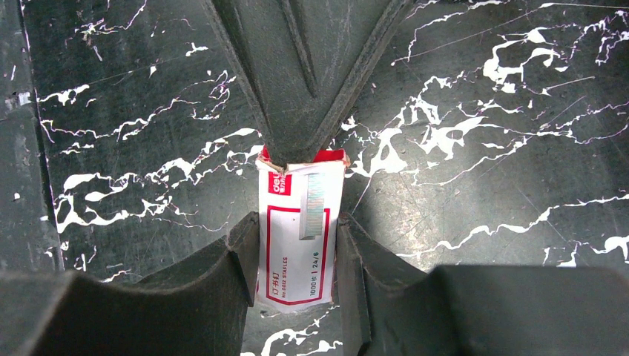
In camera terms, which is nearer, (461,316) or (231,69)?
(461,316)

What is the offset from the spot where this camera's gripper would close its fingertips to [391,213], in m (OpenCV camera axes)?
(0.055, 0.002, 0.048)

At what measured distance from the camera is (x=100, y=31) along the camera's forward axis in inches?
9.19

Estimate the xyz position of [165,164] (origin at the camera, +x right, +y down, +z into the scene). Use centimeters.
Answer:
(-10.4, -1.2, 22.1)

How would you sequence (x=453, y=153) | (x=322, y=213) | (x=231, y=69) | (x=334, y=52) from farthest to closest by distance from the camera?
(x=231, y=69)
(x=453, y=153)
(x=322, y=213)
(x=334, y=52)

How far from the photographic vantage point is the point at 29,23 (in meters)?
0.24

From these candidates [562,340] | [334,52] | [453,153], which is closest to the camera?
[562,340]

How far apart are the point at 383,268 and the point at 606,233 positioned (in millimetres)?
177

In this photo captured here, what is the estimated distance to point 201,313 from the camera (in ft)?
0.21

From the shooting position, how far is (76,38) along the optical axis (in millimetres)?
236

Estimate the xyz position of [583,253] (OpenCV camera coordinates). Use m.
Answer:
(0.152, 0.041, 0.180)

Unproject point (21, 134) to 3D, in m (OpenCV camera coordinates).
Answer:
(-0.224, -0.036, 0.242)

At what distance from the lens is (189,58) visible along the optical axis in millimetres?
222

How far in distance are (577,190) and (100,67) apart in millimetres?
323

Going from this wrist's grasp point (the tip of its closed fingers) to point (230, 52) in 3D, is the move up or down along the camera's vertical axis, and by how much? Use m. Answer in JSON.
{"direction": "up", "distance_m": 0.060}

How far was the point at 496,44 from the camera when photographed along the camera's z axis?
0.19m

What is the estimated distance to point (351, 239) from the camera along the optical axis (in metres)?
0.11

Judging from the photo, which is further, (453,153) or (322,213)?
(453,153)

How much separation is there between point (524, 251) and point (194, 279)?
18.8 centimetres

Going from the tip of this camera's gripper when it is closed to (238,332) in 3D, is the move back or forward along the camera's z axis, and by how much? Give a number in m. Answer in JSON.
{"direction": "back", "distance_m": 0.053}

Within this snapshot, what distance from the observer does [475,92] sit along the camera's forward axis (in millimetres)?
193

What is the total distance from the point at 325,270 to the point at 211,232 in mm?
105

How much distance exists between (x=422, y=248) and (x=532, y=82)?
4.65 inches

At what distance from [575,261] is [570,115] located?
0.08m

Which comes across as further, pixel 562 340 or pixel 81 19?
pixel 81 19

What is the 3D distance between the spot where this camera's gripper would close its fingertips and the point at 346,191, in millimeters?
61

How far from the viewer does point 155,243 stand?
0.722 ft
